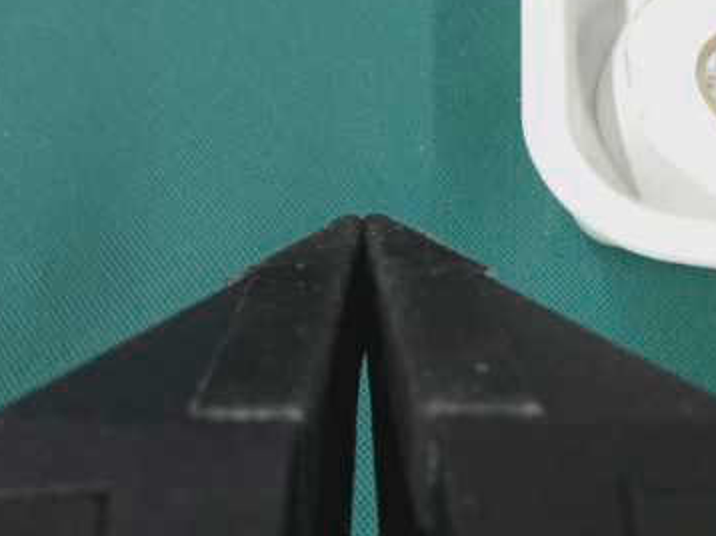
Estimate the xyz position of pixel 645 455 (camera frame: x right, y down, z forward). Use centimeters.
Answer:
(1.7, 1.1, 8.0)

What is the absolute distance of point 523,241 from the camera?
304 mm

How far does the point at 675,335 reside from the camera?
0.974 feet

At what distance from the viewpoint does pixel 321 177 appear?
30.5cm

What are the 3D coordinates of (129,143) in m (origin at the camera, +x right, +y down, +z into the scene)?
(-0.053, -0.029, 0.302)

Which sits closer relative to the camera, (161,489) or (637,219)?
(161,489)

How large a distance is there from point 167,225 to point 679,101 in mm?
124

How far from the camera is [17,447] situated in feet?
0.263

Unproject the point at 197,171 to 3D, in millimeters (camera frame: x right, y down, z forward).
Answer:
(-37, -23, 301)

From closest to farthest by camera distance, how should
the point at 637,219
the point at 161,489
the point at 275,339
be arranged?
the point at 161,489 → the point at 275,339 → the point at 637,219

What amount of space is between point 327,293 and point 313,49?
212 millimetres

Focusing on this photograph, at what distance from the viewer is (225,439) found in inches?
3.15

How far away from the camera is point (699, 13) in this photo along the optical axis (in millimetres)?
322

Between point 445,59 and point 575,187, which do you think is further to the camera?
point 445,59

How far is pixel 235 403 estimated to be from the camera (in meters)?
0.089

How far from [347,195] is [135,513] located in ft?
0.760

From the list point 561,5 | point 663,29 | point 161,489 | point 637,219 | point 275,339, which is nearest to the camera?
point 161,489

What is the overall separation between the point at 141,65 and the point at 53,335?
0.075 meters

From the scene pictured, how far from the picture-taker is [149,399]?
0.293 ft

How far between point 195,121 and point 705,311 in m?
0.127

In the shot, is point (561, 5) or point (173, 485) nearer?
point (173, 485)

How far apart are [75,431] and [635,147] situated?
0.802ft

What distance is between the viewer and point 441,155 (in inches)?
12.32
